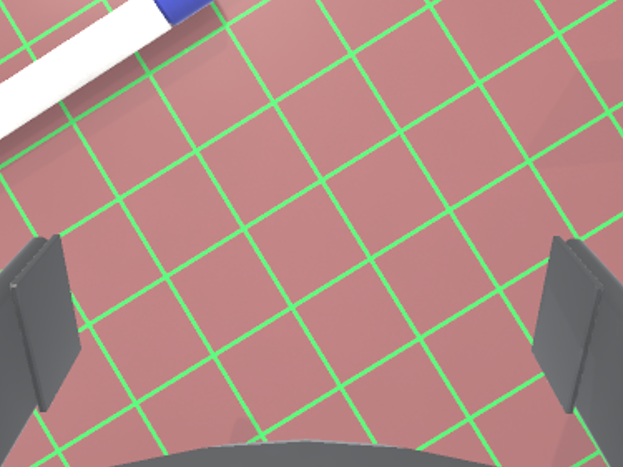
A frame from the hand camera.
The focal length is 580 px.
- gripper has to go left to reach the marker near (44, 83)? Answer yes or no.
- yes
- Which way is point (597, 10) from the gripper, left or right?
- Easy: right.
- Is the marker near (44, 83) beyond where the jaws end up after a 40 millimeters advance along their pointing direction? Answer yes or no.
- yes
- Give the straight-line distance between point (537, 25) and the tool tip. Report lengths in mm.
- I estimate 102 millimeters.
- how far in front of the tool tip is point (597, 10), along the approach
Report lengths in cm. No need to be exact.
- 8 centimeters.
